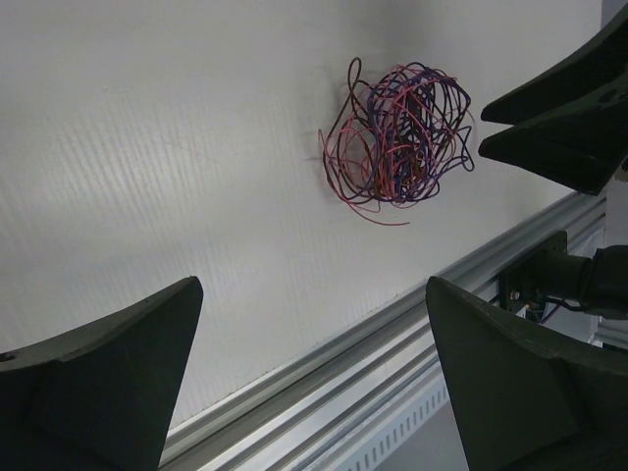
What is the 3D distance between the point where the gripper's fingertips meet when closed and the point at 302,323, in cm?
16.8

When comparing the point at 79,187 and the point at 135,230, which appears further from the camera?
the point at 135,230

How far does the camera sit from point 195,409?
0.268 meters

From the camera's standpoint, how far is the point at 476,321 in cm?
10.1

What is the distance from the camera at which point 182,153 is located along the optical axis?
0.764 ft

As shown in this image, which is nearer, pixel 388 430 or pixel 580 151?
pixel 580 151

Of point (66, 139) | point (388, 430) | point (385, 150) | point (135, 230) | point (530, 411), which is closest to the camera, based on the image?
point (530, 411)

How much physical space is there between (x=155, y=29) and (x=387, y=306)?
292mm

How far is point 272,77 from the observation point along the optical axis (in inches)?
10.24

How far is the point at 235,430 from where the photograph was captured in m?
0.297

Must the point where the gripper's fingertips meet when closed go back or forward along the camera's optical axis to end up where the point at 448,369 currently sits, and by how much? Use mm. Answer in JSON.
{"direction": "back", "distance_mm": 26}

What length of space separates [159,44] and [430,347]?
15.17 inches

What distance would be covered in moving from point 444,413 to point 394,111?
0.380 meters

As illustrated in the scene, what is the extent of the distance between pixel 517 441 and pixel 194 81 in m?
0.236

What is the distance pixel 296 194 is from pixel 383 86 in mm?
116

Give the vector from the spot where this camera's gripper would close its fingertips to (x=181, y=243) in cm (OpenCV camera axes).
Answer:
(-7.4, -2.0, 9.2)

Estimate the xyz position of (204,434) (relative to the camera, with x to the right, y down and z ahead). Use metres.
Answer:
(-0.071, 0.135, 0.280)

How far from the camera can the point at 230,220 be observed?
0.848 ft

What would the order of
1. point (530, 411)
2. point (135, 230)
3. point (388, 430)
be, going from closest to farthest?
point (530, 411)
point (135, 230)
point (388, 430)

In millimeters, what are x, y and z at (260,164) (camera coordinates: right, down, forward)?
(-29, -58, 265)

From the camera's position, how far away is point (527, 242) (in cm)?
52.6

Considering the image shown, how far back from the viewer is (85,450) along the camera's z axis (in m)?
0.079

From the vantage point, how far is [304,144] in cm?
28.4

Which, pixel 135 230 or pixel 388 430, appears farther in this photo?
pixel 388 430

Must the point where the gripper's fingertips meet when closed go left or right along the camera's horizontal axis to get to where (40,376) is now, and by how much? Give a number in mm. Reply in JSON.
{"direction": "left", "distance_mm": 43}

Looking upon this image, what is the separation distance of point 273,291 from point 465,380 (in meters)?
0.192

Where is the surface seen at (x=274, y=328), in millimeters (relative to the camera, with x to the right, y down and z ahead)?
(-22, 61, 296)
